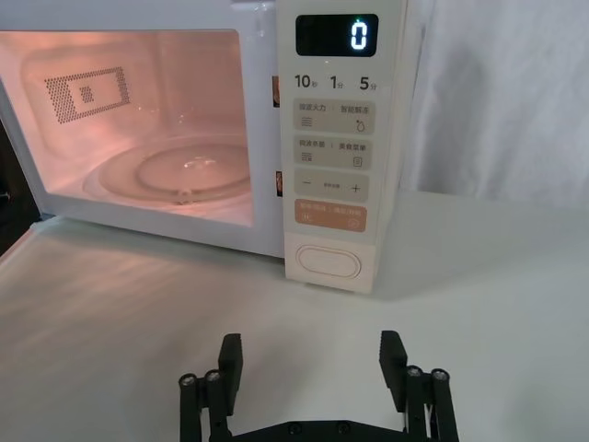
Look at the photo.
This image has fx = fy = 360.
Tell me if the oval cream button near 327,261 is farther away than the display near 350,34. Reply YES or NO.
YES
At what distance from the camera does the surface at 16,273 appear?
371 millimeters
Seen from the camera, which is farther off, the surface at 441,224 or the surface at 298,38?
The surface at 441,224
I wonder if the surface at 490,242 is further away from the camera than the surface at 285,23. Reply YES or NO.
YES
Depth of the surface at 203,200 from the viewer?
407 millimeters
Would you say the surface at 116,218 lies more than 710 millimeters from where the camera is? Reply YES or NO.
NO
